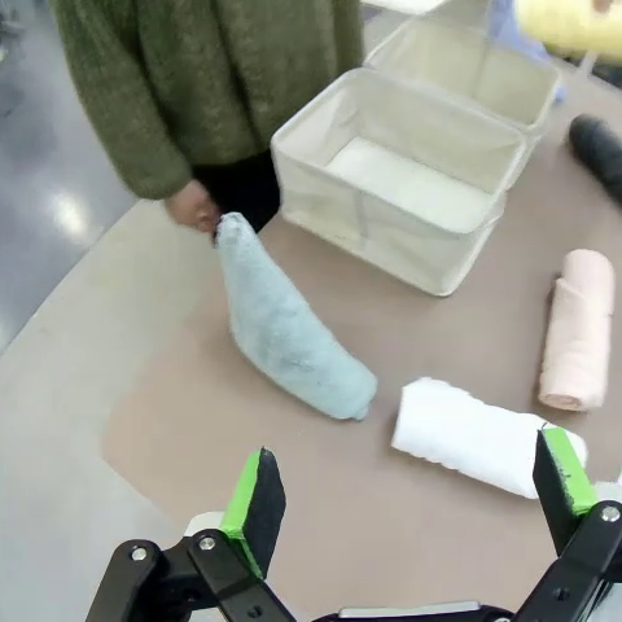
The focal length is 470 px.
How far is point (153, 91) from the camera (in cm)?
54.9
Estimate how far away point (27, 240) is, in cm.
170.5
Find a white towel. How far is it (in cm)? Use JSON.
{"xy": [483, 441], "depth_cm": 46.7}
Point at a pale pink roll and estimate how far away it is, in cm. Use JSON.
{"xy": [575, 355], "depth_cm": 51.3}
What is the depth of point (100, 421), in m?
1.379
